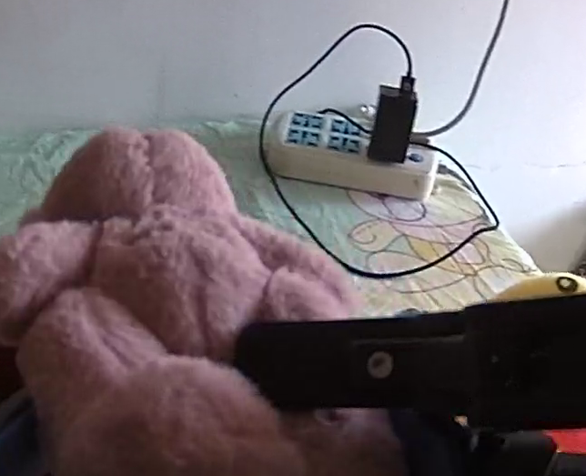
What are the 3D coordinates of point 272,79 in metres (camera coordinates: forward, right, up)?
(0.748, -0.022, 0.178)

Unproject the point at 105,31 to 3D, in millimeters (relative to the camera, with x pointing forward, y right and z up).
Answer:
(649, -189, 211)

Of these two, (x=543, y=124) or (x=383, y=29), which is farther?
(x=543, y=124)

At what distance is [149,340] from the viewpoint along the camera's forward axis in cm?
12.7

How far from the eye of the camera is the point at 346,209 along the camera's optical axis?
63.7 cm

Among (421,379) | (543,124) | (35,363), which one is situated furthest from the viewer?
(543,124)

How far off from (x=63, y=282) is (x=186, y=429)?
1.71 inches

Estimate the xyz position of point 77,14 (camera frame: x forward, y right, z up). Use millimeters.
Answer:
(628, -213, 225)

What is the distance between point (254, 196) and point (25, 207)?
0.210 m

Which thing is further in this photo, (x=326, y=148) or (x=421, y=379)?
(x=326, y=148)

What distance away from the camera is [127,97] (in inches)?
27.54

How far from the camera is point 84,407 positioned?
0.385 ft

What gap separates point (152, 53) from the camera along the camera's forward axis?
681 mm

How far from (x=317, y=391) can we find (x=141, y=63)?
24.61 inches

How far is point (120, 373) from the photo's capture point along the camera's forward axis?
0.394 feet

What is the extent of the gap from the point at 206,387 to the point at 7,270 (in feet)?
0.158

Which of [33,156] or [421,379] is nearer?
[421,379]

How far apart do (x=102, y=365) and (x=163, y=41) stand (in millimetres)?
609

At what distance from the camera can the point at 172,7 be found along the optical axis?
0.659 m

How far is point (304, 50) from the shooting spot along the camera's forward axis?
740mm

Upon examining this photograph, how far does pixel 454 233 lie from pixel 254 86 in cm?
28.2

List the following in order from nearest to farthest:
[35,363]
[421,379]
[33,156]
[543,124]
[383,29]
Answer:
[421,379] < [35,363] < [33,156] < [383,29] < [543,124]

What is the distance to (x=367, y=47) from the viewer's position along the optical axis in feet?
2.505
